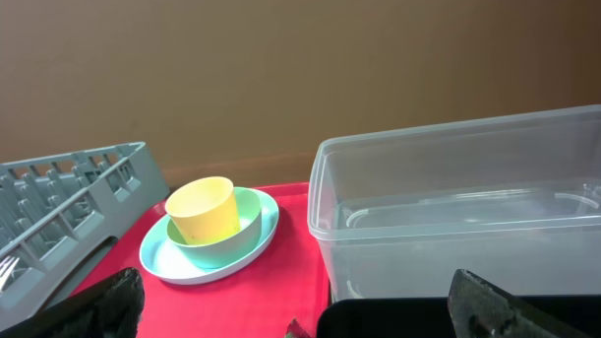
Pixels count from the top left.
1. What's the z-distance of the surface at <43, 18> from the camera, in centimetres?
About 57.9 cm from the camera.
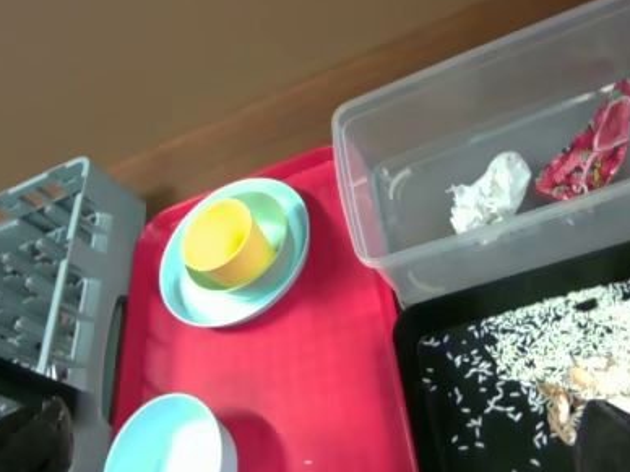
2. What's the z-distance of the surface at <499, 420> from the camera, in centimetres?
About 38.8 cm from the camera.
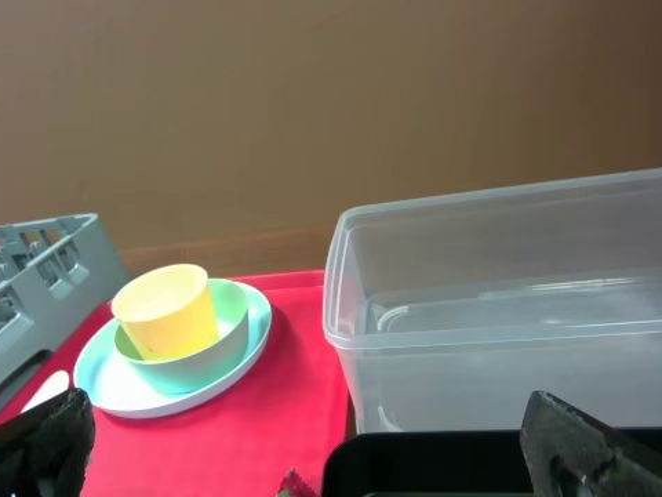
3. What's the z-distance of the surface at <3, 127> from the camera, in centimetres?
About 61.1 cm from the camera.
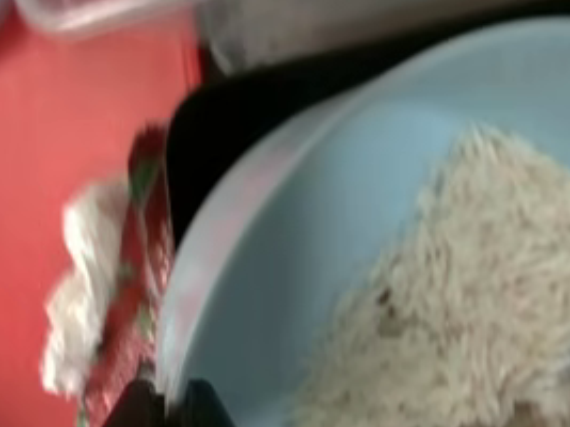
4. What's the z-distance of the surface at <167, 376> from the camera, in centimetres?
About 9.1 cm from the camera.
